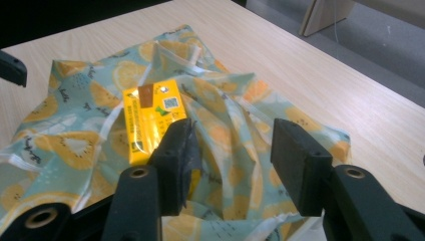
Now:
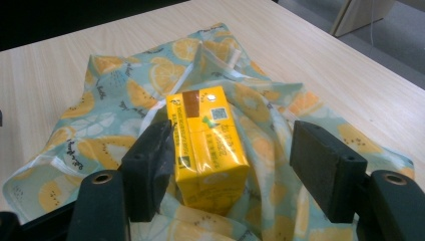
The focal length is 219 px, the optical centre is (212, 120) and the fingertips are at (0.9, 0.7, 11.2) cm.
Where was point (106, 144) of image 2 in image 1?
[65, 138]
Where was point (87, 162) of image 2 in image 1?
[44, 154]
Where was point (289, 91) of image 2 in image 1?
[244, 82]
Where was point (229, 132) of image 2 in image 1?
[179, 118]
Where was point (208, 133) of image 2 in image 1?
[160, 121]
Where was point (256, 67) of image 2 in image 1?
[219, 65]
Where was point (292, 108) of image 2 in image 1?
[246, 97]
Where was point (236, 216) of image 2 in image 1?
[197, 198]
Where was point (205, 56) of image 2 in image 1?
[164, 55]
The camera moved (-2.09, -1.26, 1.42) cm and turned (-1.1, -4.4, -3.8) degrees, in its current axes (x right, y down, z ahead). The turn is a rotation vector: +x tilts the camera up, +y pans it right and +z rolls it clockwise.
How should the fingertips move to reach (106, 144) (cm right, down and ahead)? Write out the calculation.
Same point in image 1: (65, 138)
Lens distortion: small
Without the rotation = (65, 138) rotated by (1.1, 4.4, 3.8) degrees = (88, 124)
Parallax in y = 124 - 144 = -20 px
Pixels from centre = 124 - 120 = 4 px
Depth = (focal length * move down - pixels from centre * move ahead) / parallax = (219 * (-1.26) - 4 * 1.42) / (-20) = (-275.94 - 5.68) / (-20) = -281.62 / (-20) = 14.1 cm
Right of the camera = (x - centre x) * depth / focal length = (106 - 212) * 14.1 / 219 = -6.8 cm
Down from the camera = (y - centre y) * depth / focal length = (144 - 120) * 14.1 / 219 = 1.5 cm
Offset = (right, down, depth) - fingertips = (-6.8, 1.5, 14.1) - (0.9, 0.7, 11.2) = (-7.7, 0.8, 2.9) cm
Between the fingers? no
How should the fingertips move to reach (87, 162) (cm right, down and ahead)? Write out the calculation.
Same point in image 1: (44, 154)
Lens distortion: small
Without the rotation = (44, 154) rotated by (1.1, 4.4, 3.8) degrees = (68, 138)
Parallax in y = 138 - 162 = -24 px
Pixels from centre = 138 - 120 = 18 px
Depth = (focal length * move down - pixels from centre * move ahead) / parallax = (219 * (-1.26) - 18 * 1.42) / (-24) = (-275.94 - 25.56) / (-24) = -301.5 / (-24) = 12.6 cm
Right of the camera = (x - centre x) * depth / focal length = (87 - 212) * 12.6 / 219 = -7.2 cm
Down from the camera = (y - centre y) * depth / focal length = (162 - 120) * 12.6 / 219 = 2.4 cm
Offset = (right, down, depth) - fingertips = (-7.2, 2.4, 12.6) - (0.9, 0.7, 11.2) = (-8.1, 1.7, 1.4) cm
Between the fingers? no
